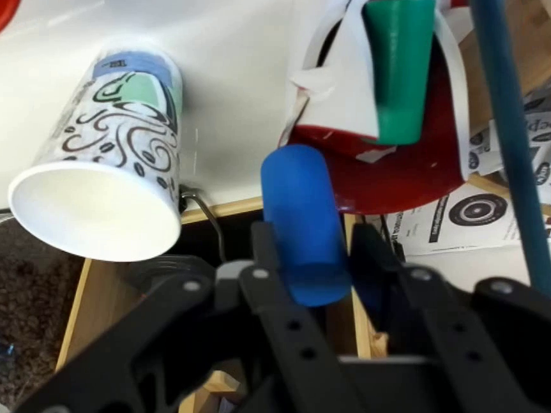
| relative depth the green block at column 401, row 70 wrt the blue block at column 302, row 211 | 3.2 centimetres. |
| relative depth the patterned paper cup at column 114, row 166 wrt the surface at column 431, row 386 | 11.7 centimetres. |
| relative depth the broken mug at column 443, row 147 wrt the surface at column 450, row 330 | 13.0 centimetres. |
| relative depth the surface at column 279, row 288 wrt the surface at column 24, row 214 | -11.8 centimetres. |
